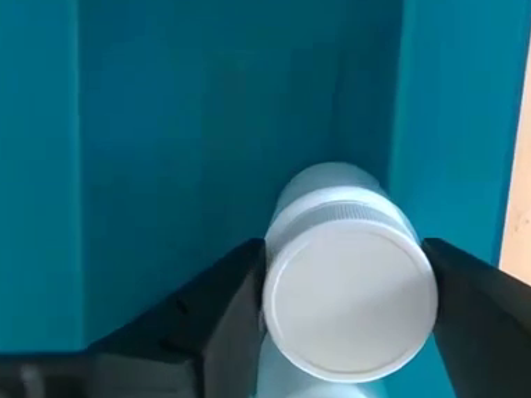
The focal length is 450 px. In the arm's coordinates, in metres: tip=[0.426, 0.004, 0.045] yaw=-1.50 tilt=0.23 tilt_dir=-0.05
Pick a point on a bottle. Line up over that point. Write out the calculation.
Bottle: pixel (349, 287)
Where the gripper would land: (353, 263)
Offset right in the picture ≈ -0.003 m
Offset up in the picture ≈ -0.001 m
Picture right, in the arm's axes = (cos(yaw), sin(yaw)) = (cos(-1.50), sin(-1.50)) = (0.071, -0.997)
Picture up, in the arm's axes = (-sin(yaw), cos(yaw)) = (0.997, 0.071)
Move = offset right * picture right + offset up * picture up = -0.003 * (0.071, -0.997) + (-0.001) * (0.997, 0.071) = (-0.001, 0.003) m
Goal = tip + move = (0.426, 0.004) + (-0.001, 0.003) = (0.425, 0.007) m
Distance to move = sqrt((-0.001)^2 + 0.003^2) = 0.003 m
Lined up before the move (within 0.02 m)? 0.003 < 0.02, so yes
